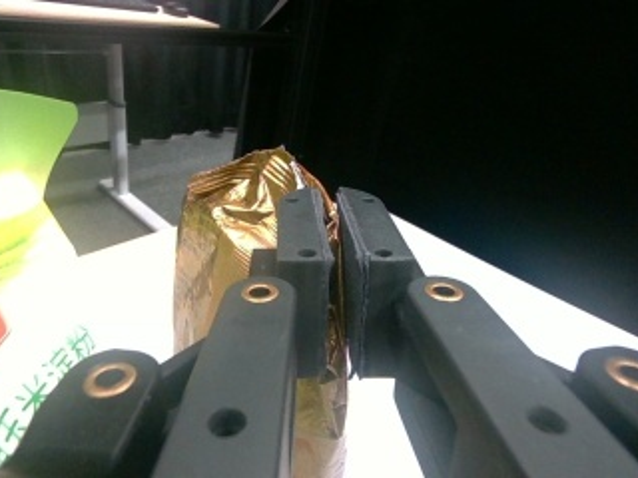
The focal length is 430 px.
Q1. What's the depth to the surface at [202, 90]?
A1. Approx. 233.3 centimetres.

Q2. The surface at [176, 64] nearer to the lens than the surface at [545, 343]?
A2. No.

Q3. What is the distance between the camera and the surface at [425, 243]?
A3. Approx. 49.4 centimetres.

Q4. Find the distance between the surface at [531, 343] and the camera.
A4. Approx. 37.2 centimetres.

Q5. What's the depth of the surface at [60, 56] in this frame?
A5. Approx. 164.7 centimetres.

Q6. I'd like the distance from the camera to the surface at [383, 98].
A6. Approx. 109.8 centimetres.

